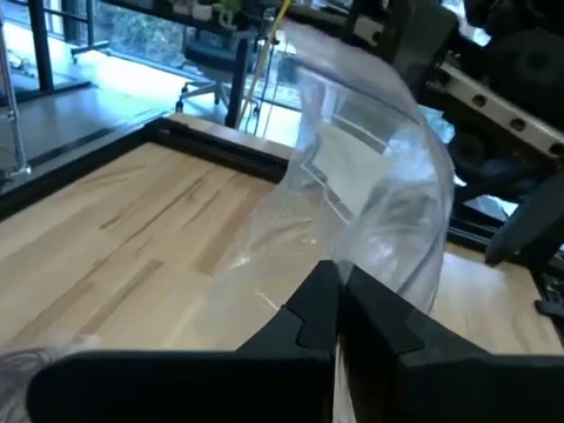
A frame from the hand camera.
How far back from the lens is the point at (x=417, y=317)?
6.9 cm
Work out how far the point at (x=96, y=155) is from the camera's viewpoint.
62.0 cm
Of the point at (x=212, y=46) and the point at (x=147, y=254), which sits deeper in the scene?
the point at (x=212, y=46)
